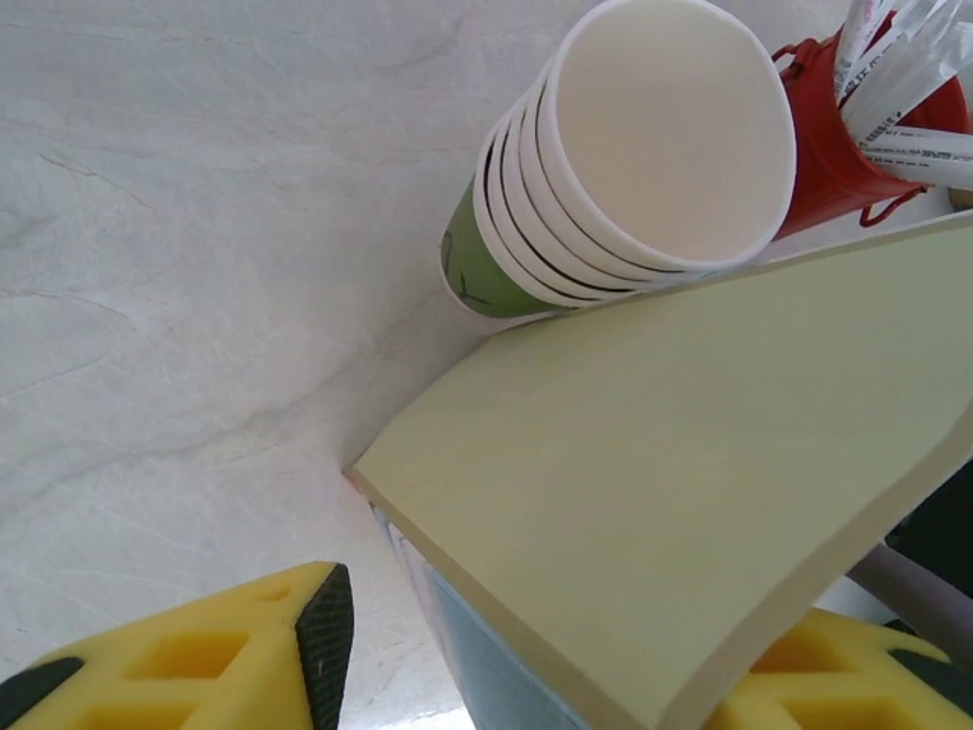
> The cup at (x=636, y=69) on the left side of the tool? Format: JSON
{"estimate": false}
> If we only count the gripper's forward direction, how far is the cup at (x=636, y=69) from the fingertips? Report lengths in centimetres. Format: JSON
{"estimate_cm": 15.3}
